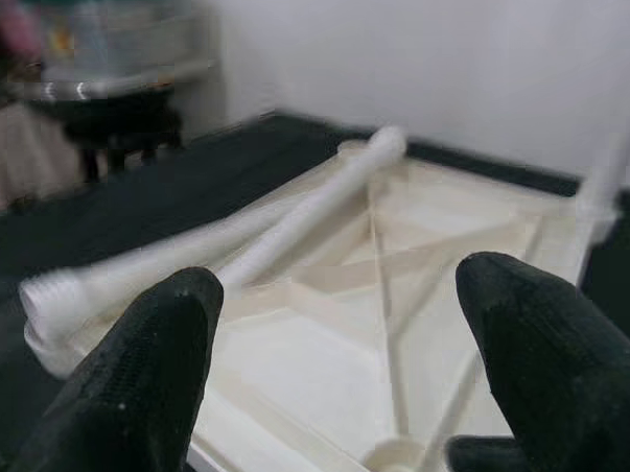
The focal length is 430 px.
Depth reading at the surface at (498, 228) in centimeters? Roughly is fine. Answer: ~46 cm
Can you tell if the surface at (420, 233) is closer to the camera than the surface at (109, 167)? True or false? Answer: true
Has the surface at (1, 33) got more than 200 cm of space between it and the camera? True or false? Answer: false
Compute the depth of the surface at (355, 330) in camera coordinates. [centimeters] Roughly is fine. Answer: ~35 cm
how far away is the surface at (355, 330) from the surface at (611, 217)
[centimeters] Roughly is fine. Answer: ~31 cm
